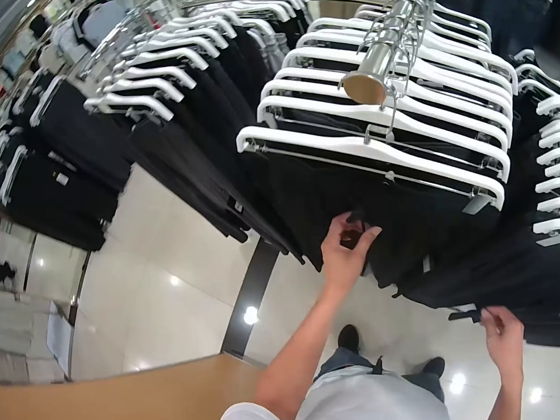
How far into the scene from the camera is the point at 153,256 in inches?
69.72

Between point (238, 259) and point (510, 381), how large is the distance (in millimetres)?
1411

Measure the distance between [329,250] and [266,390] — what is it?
10.23 inches

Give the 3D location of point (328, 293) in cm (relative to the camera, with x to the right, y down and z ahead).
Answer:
(7.7, 13.7, 43.9)

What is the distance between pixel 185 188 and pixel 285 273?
0.777 m

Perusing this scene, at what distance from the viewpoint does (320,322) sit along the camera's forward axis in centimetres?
42.9

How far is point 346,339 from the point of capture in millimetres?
1269

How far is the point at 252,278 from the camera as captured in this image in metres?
1.505

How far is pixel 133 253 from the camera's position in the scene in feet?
6.124

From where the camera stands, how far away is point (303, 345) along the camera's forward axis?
0.414m

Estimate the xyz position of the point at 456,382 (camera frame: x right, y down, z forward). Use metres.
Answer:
(1.903, 1.997, 2.243)

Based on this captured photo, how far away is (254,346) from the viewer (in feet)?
4.581

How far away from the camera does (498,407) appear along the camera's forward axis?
27.1 cm

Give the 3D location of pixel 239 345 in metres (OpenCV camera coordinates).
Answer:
(-0.260, 0.733, 1.414)

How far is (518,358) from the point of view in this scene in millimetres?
283

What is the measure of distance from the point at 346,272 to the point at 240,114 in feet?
1.307
